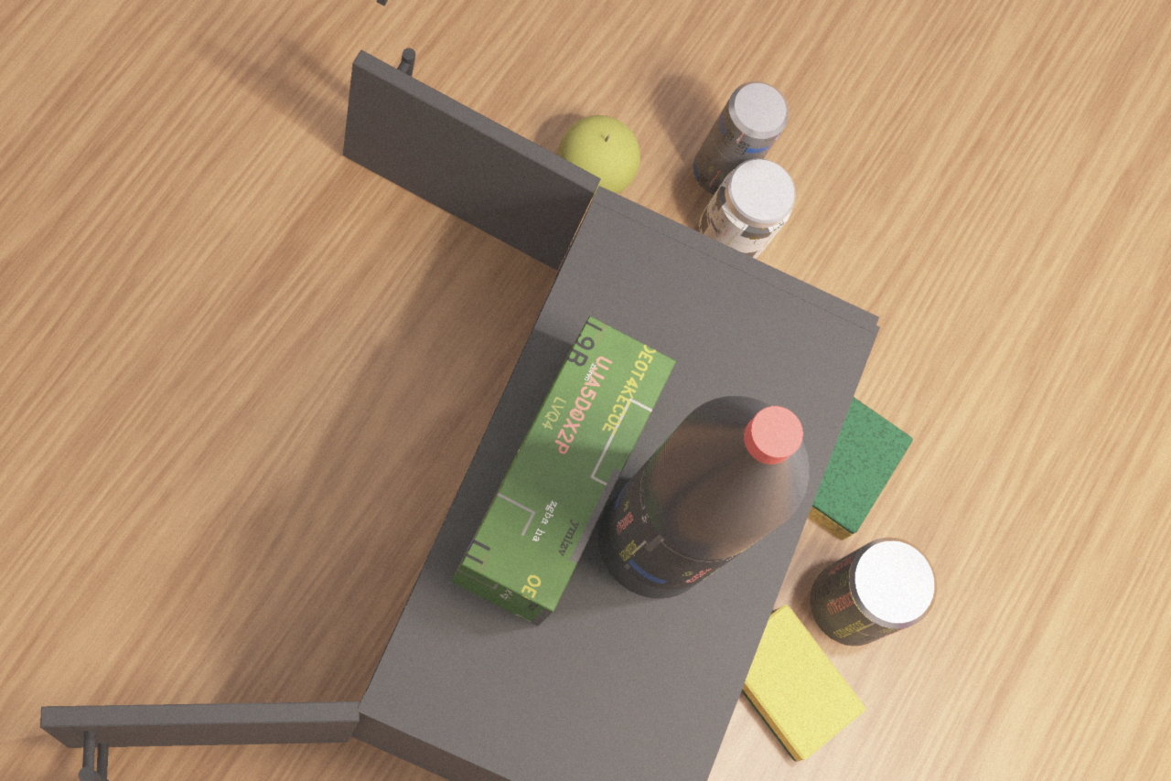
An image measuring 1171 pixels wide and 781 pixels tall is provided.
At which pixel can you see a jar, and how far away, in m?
(749,207), 1.425 m

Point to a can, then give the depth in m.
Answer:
(874, 592), 1.338 m

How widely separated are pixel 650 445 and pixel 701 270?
5.90 inches

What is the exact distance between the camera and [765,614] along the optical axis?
1245 millimetres

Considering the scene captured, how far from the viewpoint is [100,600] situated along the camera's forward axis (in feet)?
4.38

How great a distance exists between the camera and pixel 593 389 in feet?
3.92

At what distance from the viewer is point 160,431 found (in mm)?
1382

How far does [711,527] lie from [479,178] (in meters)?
0.48

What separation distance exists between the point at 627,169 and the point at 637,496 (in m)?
0.44

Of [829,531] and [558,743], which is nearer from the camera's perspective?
[558,743]

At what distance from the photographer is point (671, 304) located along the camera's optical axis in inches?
51.25

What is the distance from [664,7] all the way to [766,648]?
0.61m

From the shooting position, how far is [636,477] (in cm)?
113.3

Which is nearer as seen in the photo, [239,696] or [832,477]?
[239,696]

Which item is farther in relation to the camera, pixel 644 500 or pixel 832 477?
pixel 832 477

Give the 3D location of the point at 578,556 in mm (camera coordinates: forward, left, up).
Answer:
(1160, 5, -115)

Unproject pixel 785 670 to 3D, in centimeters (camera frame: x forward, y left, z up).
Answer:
(139.4, -16.6, -23.2)

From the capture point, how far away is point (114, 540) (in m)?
1.35

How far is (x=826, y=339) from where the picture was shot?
1.32 metres
